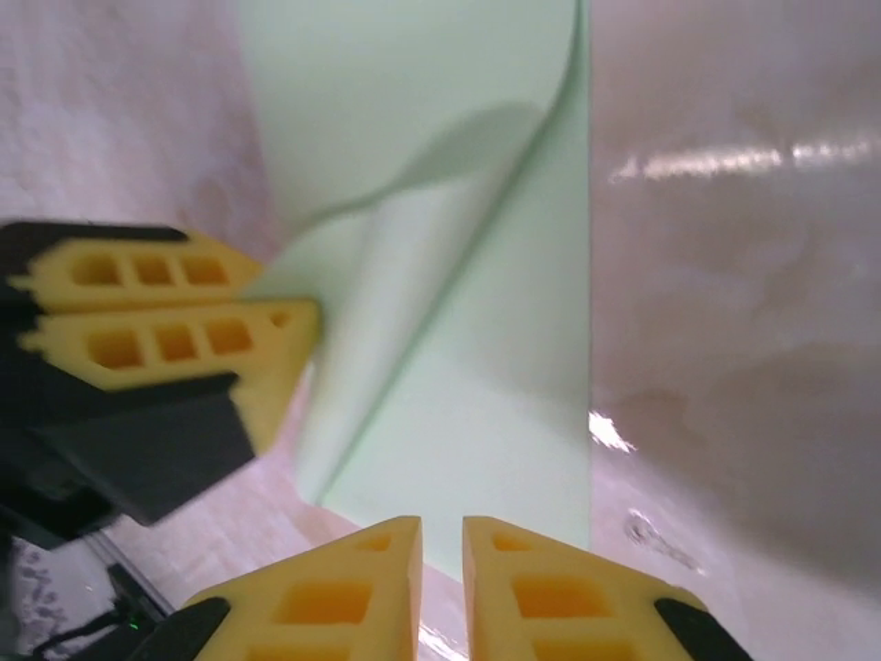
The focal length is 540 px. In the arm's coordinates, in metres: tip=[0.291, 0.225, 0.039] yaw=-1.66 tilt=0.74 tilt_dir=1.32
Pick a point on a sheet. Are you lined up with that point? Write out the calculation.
Sheet: at (482, 398)
Where the gripper would land, going straight down: (538, 467)
Error right in the picture ≈ -0.015 m
Error up in the picture ≈ 0.012 m
Picture right, in the arm's axes = (cos(yaw), sin(yaw)) = (cos(-1.66), sin(-1.66)) = (-0.089, -0.996)
Picture up, in the arm's axes = (-sin(yaw), cos(yaw)) = (0.996, -0.089)
Move = error right × picture right + error up × picture up = -0.015 × (-0.089, -0.996) + 0.012 × (0.996, -0.089) = (0.013, 0.014) m
Goal = tip + move = (0.291, 0.225) + (0.013, 0.014) = (0.304, 0.239) m
Distance to move = √(0.013² + 0.014²) = 0.019 m
Lined up (within 0.02 m)? 0.019 < 0.02, so yes
